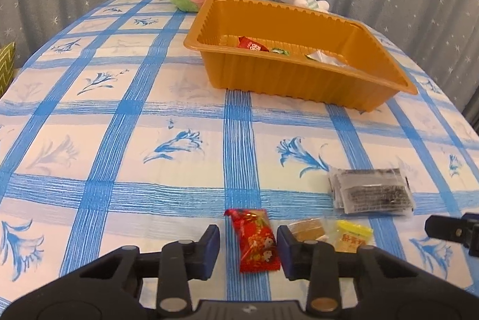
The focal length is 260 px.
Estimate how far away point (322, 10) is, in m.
0.459
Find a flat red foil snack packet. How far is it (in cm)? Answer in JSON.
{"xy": [254, 241], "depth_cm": 15.4}
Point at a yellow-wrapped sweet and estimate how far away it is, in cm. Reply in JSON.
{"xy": [353, 238], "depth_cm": 17.3}
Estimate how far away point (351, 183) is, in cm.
19.7
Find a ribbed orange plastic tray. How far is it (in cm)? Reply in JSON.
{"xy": [290, 78], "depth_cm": 26.2}
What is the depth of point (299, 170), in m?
0.223
